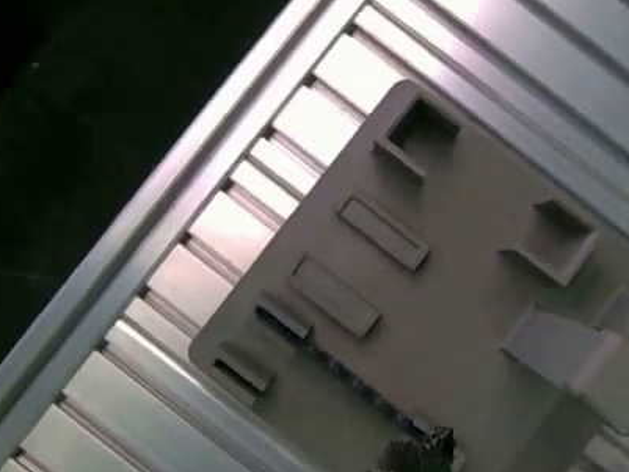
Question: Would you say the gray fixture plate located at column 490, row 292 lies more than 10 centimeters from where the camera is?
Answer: yes

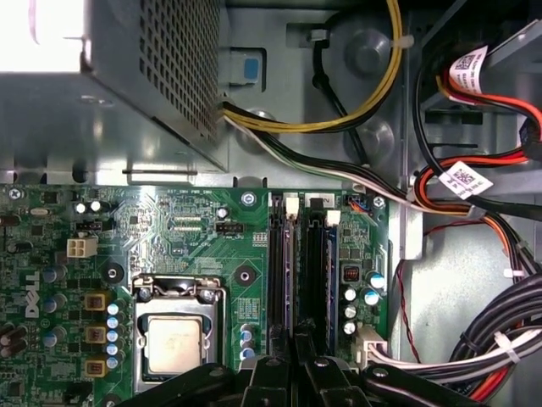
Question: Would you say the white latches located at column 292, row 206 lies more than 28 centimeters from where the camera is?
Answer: no

